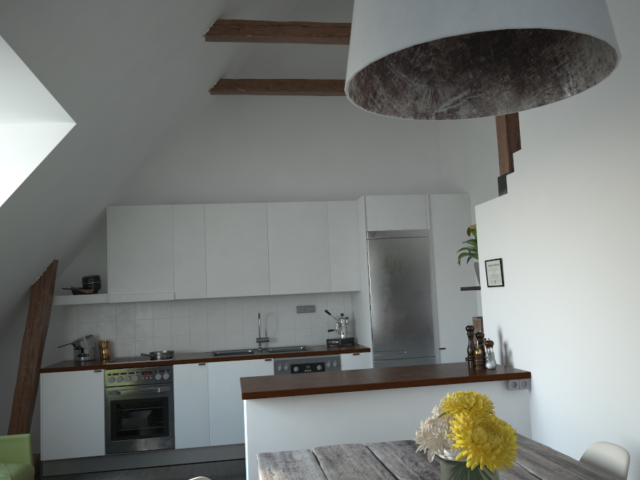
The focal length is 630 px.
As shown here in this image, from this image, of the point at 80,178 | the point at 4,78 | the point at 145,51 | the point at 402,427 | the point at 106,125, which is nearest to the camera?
the point at 4,78

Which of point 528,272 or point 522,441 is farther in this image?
point 528,272

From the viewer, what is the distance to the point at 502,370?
3.79 metres

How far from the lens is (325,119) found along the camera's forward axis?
22.4 ft

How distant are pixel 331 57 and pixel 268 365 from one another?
3407 millimetres

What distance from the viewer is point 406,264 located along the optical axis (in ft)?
19.7

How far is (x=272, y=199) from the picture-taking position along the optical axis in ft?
21.9

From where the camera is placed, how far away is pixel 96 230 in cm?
627

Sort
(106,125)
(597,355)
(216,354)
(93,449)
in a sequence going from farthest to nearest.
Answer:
(216,354) → (93,449) → (106,125) → (597,355)

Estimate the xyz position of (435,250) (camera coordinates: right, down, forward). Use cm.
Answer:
(112, 10, 610)

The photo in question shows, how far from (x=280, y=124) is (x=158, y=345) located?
2617 mm

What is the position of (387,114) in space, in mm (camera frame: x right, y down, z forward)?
(208, -384, 1917)

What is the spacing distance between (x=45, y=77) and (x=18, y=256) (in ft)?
6.66

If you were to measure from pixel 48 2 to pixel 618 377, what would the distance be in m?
3.07

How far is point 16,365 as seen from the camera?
6.17m

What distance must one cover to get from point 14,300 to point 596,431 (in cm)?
474

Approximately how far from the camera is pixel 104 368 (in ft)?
18.3

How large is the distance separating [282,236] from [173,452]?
2.20 meters

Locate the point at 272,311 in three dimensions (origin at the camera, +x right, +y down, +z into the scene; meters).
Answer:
(-0.49, 0.74, 6.56)

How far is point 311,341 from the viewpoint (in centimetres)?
659

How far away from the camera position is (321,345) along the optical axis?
6.46 meters

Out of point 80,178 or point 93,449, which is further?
point 93,449

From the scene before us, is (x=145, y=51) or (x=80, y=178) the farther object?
(x=80, y=178)
